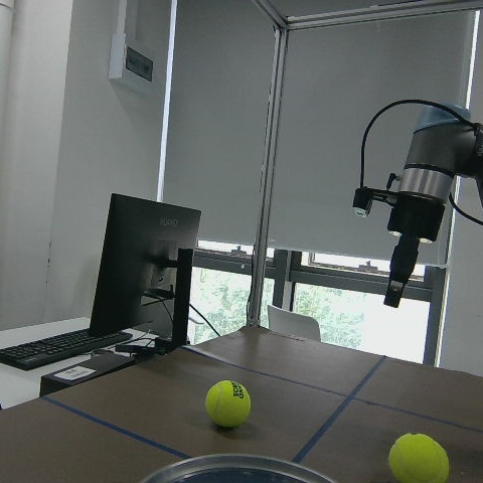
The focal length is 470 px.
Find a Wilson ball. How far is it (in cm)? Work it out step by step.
Pixel: (227, 403)
Edge pixels: (205, 404), (250, 404)
Apparent size = 250 - 205 = 45 px
Physical size ≈ 6.6 cm
Depth = focal length · physical size / apparent size = 470 · 6.6 / 45 = 68.9 cm
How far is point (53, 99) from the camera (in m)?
2.294
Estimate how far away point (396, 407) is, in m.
0.863
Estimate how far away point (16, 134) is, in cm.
239.8
